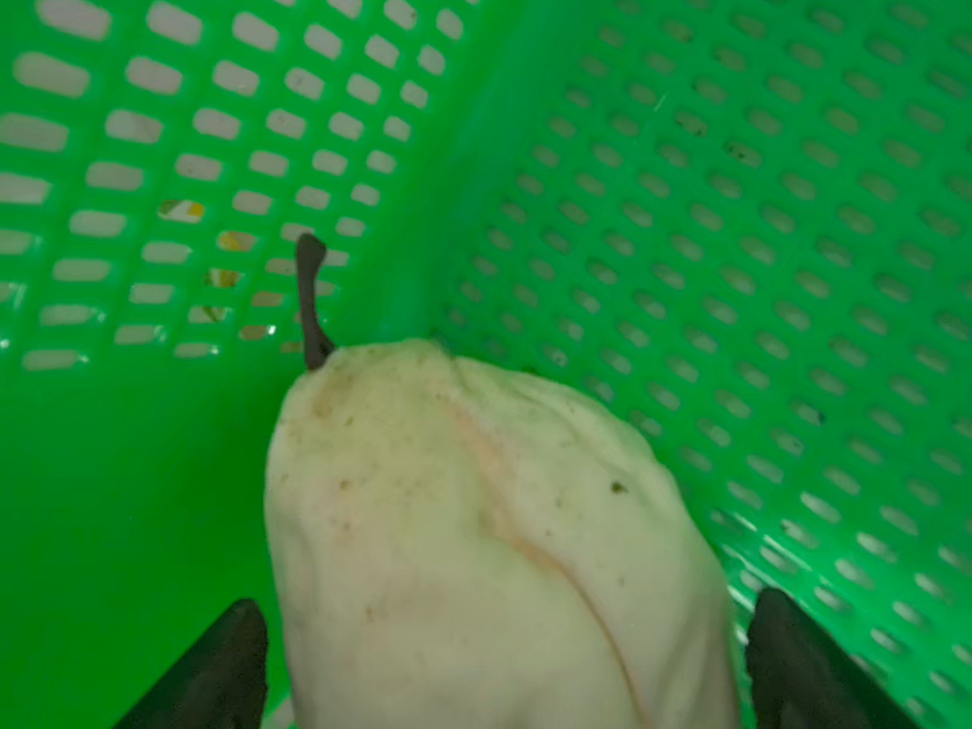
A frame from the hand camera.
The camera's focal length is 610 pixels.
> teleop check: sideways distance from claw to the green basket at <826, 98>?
61 mm to the right
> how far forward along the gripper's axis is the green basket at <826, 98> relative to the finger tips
57 mm
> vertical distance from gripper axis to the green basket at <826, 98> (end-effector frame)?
65 mm up
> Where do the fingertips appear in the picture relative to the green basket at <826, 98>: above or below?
below
